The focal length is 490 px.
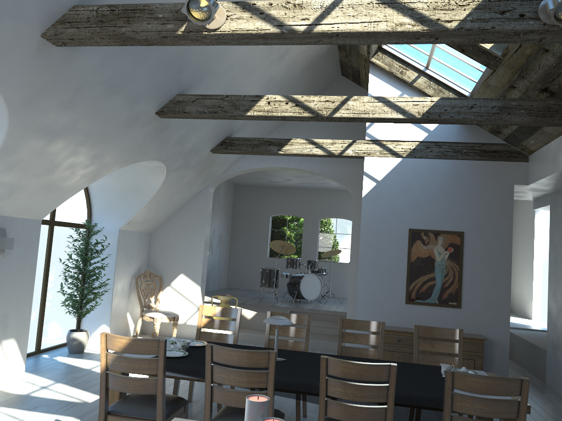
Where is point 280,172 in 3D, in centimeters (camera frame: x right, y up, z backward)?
(-1, 88, -1117)

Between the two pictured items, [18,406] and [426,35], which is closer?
[426,35]

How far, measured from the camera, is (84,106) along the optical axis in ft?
15.2

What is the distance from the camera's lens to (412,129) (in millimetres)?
6956

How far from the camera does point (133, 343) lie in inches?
126

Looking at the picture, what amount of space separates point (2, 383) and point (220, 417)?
3.33 m

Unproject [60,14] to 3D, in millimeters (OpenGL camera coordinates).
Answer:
(-1616, 1435, -3559)

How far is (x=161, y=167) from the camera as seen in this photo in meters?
6.93

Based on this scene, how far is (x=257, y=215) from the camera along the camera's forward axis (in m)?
13.8

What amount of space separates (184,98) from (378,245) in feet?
11.0

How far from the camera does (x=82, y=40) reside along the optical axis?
143 inches

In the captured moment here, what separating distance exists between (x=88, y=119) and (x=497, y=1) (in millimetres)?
3741

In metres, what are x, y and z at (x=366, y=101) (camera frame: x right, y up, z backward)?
(0.90, 1.15, -5.13)

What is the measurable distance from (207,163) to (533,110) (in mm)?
4775

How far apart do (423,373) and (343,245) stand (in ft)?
31.4

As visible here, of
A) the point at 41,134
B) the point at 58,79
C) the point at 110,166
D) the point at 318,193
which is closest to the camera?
the point at 58,79

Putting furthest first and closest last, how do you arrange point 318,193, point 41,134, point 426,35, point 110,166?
point 318,193 → point 110,166 → point 41,134 → point 426,35

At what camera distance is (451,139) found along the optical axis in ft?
22.5

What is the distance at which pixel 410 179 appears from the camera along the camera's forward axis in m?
6.90

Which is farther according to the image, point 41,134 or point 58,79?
point 41,134

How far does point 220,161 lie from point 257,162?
30.4 inches

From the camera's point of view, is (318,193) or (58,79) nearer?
(58,79)

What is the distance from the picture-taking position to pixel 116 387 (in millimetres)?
3274
